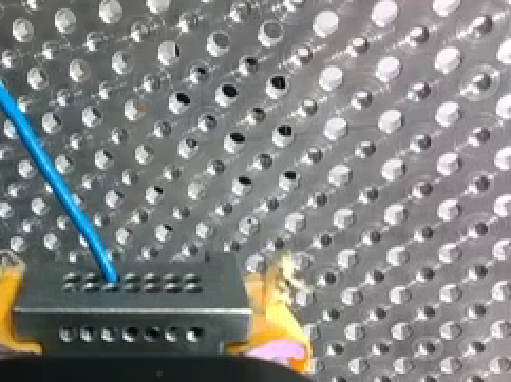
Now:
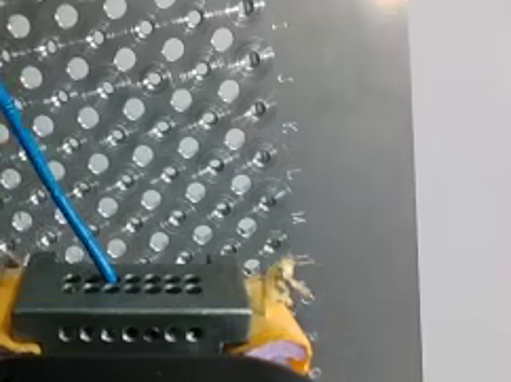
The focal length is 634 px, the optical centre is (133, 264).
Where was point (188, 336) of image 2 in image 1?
moved
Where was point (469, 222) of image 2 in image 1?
out of view
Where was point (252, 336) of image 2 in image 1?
moved
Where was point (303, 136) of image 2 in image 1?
out of view
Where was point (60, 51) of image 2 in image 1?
out of view
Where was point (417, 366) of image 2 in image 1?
out of view
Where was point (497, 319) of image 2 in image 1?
out of view
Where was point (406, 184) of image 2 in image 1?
out of view
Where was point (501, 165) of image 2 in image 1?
out of view
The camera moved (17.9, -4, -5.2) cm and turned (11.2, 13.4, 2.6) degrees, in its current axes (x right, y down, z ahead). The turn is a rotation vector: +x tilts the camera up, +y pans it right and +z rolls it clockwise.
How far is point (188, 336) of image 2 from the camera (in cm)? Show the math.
Match in image 1: it moved, so can't triangulate
Depth ≈ 11.5 cm
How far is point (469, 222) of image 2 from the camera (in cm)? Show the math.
Match in image 1: out of view, so can't triangulate
Depth ≈ 32.1 cm
